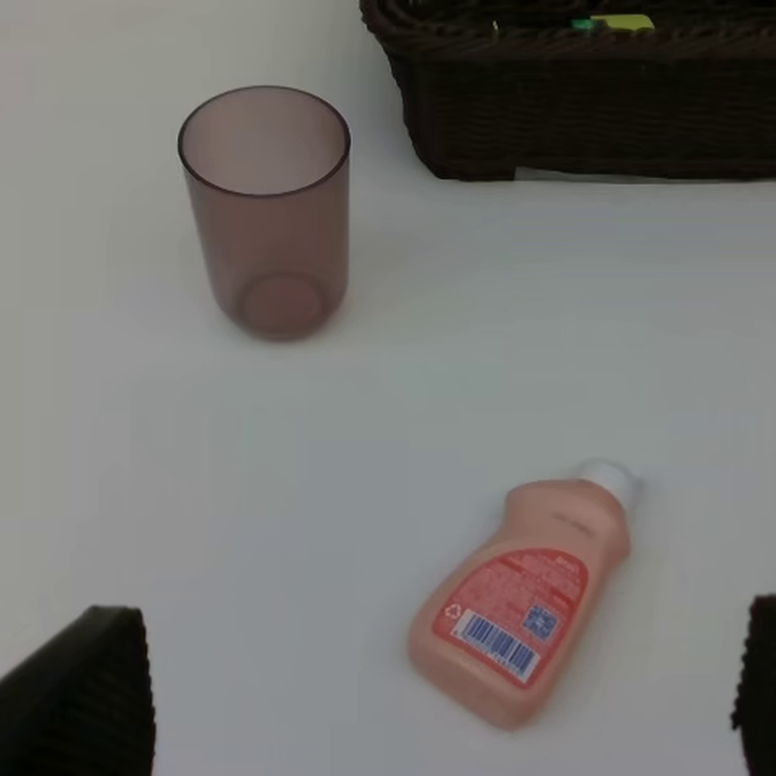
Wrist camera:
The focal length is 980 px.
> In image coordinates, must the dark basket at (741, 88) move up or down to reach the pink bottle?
down
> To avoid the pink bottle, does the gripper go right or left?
left
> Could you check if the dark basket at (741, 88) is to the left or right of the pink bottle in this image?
right
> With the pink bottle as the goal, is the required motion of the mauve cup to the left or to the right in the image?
right
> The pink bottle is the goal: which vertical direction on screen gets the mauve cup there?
down
